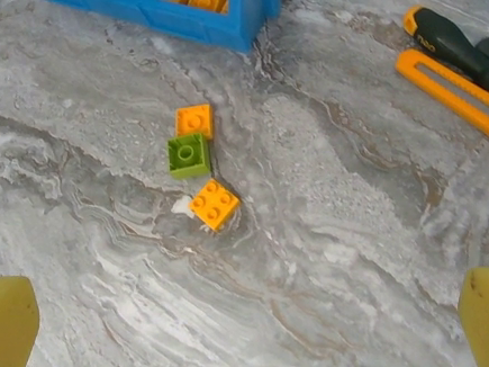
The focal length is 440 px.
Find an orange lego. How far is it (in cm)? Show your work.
Location: (195, 121)
Edge pixels: (175, 121), (213, 121)
Apparent span = 213 - 175 = 38 px
True span ~ 3.6 cm
Depth = focal length * true span / apparent span = 440 * 3.6 / 38 = 41.7 cm
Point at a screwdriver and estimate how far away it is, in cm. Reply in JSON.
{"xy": [486, 62], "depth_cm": 34.9}
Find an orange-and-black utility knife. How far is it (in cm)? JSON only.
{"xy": [472, 113], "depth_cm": 34.2}
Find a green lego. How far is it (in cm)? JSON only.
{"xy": [188, 155], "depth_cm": 38.0}
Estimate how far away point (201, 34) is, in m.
0.406
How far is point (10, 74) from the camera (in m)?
0.490
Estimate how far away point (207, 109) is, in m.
0.394
